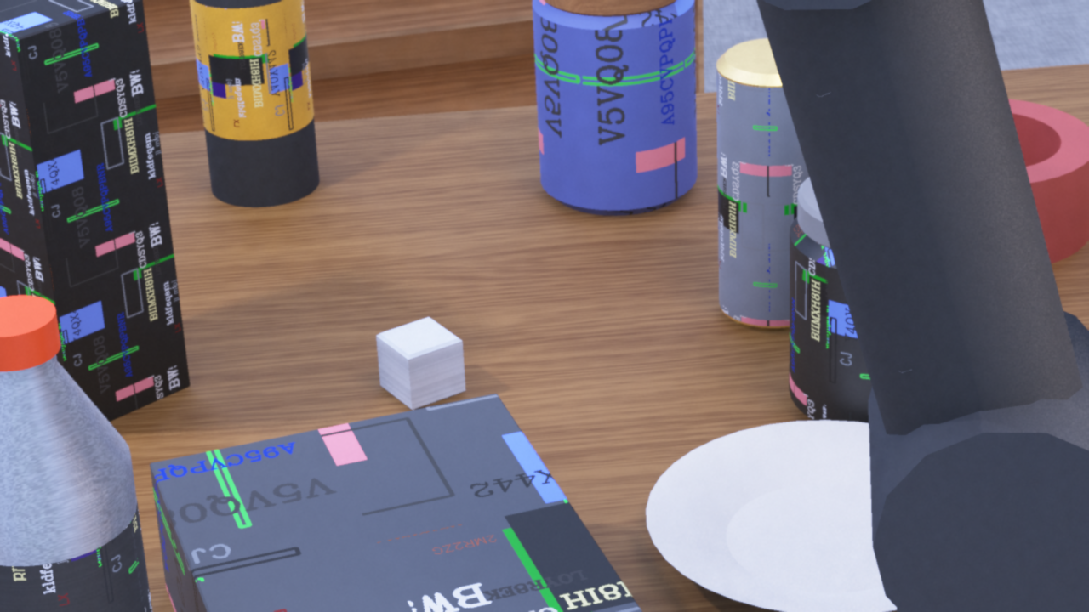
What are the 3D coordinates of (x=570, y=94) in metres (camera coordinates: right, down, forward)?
(0.014, -0.110, 1.311)

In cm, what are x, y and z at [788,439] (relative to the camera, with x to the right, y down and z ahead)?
(10.6, 5.9, 110.0)

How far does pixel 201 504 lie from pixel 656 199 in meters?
0.424

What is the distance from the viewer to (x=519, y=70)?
9.243 feet

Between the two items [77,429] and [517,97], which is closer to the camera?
[77,429]

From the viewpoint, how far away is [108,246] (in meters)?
1.134

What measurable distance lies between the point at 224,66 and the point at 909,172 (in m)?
0.643

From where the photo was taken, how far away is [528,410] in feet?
3.807

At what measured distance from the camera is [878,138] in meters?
0.758

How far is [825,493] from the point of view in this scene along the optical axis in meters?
1.078

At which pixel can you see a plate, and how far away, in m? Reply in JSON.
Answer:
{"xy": [775, 518], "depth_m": 1.062}

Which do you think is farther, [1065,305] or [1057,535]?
[1065,305]

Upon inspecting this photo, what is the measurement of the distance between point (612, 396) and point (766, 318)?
0.094m

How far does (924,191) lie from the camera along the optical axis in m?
0.764

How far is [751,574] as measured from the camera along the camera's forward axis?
1.024 m

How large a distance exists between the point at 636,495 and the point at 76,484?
31.6 centimetres

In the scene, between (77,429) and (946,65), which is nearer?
(946,65)

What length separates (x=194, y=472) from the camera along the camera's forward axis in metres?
1.004
